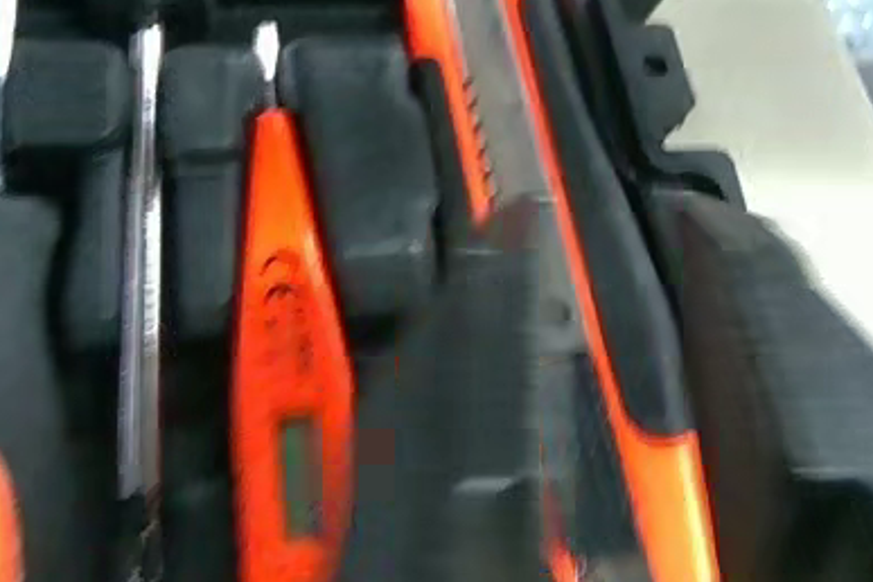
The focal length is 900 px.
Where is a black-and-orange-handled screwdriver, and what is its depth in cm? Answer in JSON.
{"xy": [292, 402], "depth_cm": 12.6}
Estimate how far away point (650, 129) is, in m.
0.163
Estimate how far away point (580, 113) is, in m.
0.159
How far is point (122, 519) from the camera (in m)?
0.117
